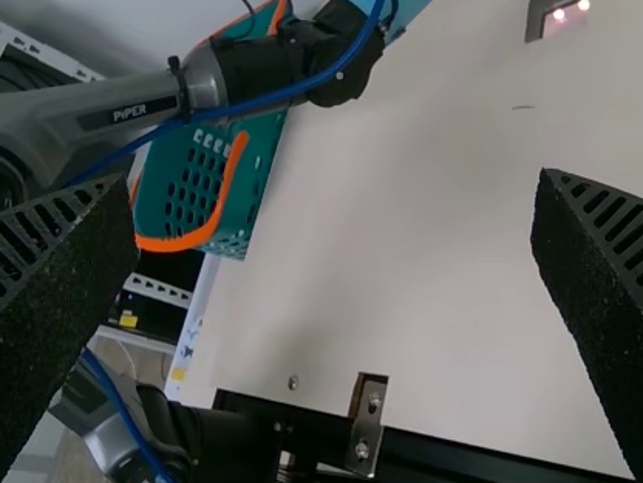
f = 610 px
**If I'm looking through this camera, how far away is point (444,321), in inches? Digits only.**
19.8

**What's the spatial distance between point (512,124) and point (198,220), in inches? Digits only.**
22.8

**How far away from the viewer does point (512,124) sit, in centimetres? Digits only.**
51.5

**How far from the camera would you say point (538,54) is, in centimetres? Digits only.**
51.8

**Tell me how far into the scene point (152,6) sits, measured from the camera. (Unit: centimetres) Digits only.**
118.4

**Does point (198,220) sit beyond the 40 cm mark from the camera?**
yes

